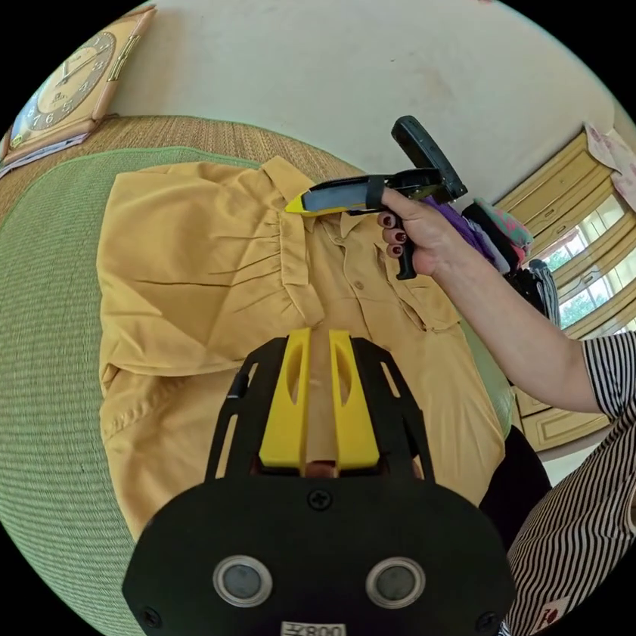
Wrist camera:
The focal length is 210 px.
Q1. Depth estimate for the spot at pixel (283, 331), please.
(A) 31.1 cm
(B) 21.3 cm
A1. B

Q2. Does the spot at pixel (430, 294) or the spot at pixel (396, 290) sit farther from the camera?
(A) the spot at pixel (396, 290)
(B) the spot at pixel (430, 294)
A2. B

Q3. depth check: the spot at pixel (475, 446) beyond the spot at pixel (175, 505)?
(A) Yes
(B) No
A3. A

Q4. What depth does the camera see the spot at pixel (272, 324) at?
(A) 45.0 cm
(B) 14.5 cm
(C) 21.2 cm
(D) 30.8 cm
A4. C

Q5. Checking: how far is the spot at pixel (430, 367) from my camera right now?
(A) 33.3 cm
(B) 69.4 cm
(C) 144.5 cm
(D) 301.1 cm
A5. A

